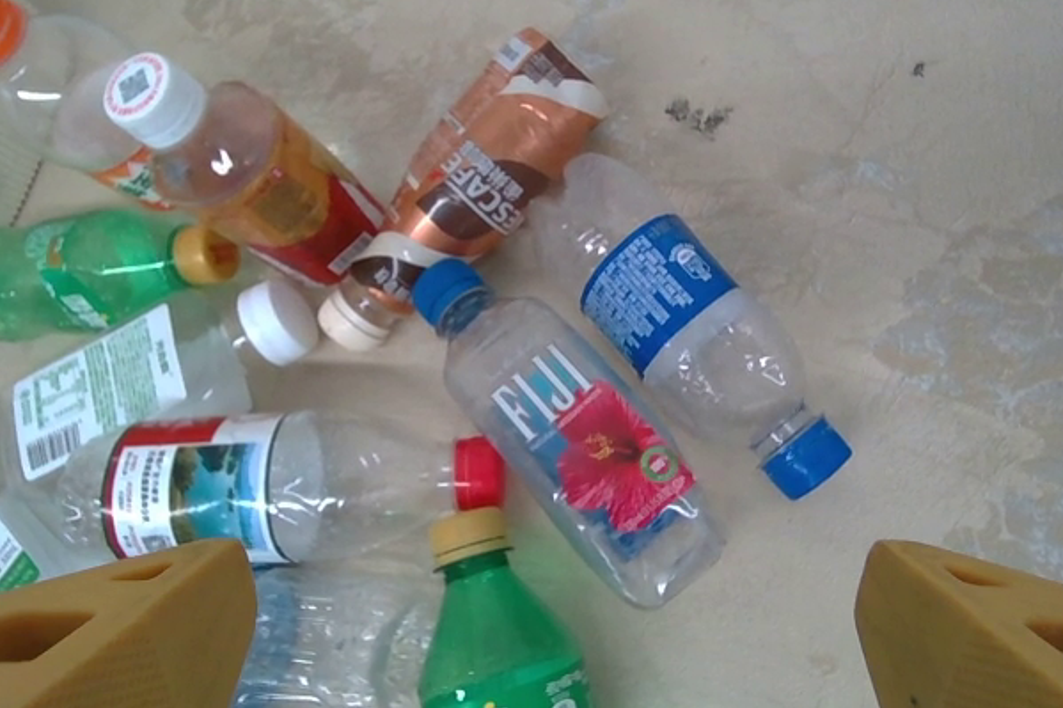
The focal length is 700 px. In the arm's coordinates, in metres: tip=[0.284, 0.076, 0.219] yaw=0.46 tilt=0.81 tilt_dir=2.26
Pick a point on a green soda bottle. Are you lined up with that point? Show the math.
Green soda bottle: pixel (501, 662)
Where the gripper would land, going straight down: (661, 557)
Gap right in the picture ≈ -0.056 m
Gap up in the picture ≈ -0.035 m
Picture right, in the arm's axes = (cos(yaw), sin(yaw)) = (cos(0.46), sin(0.46)) = (0.896, 0.444)
Picture up, in the arm's axes = (-sin(yaw), cos(yaw)) = (-0.444, 0.896)
Move = gap right × picture right + gap up × picture up = -0.056 × (0.896, 0.444) + (-0.035) × (-0.444, 0.896) = (-0.035, -0.056) m
Target = tip + move = (0.284, 0.076) + (-0.035, -0.056) = (0.249, 0.020) m
Length of the move = √((-0.035)² + (-0.056)²) = 0.066 m
Lined up (within 0.02 m)? 0.066 ≥ 0.02, so no
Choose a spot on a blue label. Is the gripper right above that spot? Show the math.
Blue label: pixel (657, 286)
Where the gripper would land, going straight down: (661, 557)
Gap right in the picture ≈ 0.003 m
Gap up in the picture ≈ 0.097 m
Picture right, in the arm's axes = (cos(yaw), sin(yaw)) = (cos(0.46), sin(0.46)) = (0.896, 0.444)
Picture up, in the arm's axes = (-sin(yaw), cos(yaw)) = (-0.444, 0.896)
Move = gap right × picture right + gap up × picture up = 0.003 × (0.896, 0.444) + 0.097 × (-0.444, 0.896) = (-0.040, 0.088) m
Target = tip + move = (0.284, 0.076) + (-0.040, 0.088) = (0.244, 0.164) m
Length of the move = √((-0.040)² + 0.088²) = 0.097 m
Lined up (within 0.02 m)? 0.097 ≥ 0.02, so no
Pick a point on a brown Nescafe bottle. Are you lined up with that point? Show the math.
Brown Nescafe bottle: pixel (474, 165)
Where the gripper would land, going straight down: (661, 557)
Gap right in the picture ≈ -0.071 m
Gap up in the picture ≈ 0.157 m
Picture right, in the arm's axes = (cos(yaw), sin(yaw)) = (cos(0.46), sin(0.46)) = (0.896, 0.444)
Picture up, in the arm's axes = (-sin(yaw), cos(yaw)) = (-0.444, 0.896)
Move = gap right × picture right + gap up × picture up = -0.071 × (0.896, 0.444) + 0.157 × (-0.444, 0.896) = (-0.133, 0.109) m
Target = tip + move = (0.284, 0.076) + (-0.133, 0.109) = (0.151, 0.185) m
Length of the move = √((-0.133)² + 0.109²) = 0.172 m
Lined up (within 0.02 m)? 0.172 ≥ 0.02, so no
